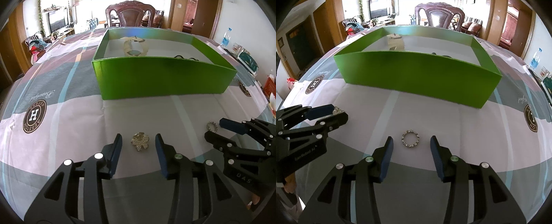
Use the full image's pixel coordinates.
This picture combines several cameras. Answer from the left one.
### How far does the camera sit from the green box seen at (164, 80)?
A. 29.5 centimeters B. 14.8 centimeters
B

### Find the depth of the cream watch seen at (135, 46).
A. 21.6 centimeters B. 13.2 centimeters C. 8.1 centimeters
A

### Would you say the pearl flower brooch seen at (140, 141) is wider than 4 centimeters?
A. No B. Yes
A

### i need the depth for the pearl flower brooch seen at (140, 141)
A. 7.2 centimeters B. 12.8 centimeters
B

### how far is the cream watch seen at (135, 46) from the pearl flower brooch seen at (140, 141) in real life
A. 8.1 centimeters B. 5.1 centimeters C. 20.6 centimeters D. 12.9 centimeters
C

